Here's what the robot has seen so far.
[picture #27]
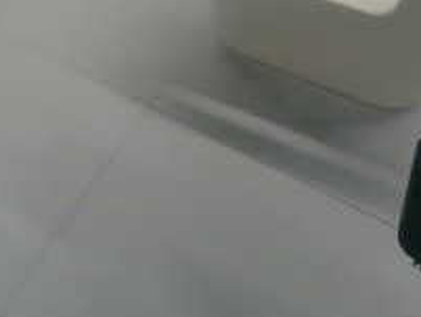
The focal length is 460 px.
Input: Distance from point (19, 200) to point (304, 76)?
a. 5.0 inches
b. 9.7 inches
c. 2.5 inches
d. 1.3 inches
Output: a.
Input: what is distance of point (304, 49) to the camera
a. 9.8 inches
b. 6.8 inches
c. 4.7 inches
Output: b.
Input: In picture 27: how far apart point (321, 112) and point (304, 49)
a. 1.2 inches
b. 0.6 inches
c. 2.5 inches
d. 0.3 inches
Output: a.
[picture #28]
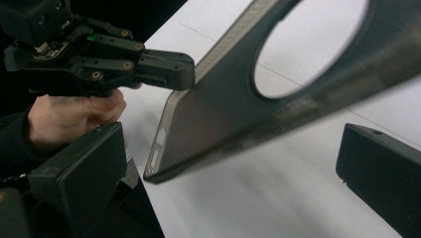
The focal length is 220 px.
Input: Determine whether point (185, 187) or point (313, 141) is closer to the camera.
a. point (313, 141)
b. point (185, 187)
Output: a.
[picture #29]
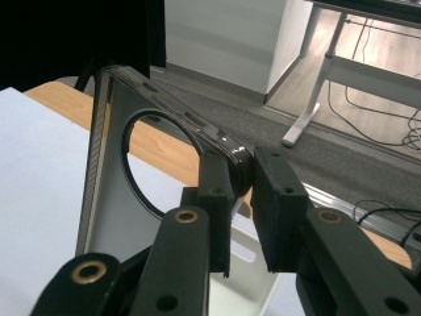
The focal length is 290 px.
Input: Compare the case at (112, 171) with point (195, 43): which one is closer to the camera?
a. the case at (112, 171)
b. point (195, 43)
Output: a.
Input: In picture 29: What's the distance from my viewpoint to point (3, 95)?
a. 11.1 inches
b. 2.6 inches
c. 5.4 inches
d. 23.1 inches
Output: d.
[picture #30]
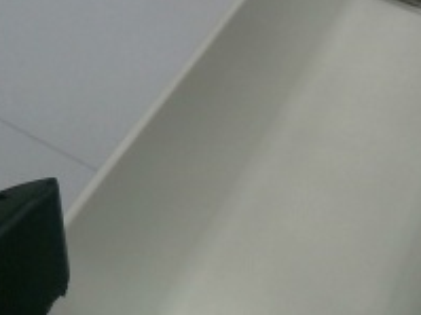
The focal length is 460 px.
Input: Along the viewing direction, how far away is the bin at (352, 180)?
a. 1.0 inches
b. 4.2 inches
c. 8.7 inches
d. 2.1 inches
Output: c.
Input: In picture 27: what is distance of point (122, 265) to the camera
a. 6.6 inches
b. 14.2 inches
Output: a.
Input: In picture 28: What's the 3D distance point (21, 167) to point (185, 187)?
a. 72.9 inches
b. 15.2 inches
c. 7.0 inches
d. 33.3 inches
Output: c.
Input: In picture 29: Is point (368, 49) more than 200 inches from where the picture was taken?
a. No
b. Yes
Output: a.
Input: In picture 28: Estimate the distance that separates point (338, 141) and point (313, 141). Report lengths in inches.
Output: 0.8 inches
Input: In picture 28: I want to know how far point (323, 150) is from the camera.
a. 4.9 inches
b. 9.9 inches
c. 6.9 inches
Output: c.
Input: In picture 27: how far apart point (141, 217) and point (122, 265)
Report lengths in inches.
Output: 0.8 inches
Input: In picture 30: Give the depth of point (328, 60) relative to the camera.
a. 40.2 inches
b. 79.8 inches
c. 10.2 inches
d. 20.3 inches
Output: c.
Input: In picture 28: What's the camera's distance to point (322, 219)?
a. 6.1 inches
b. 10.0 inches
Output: a.
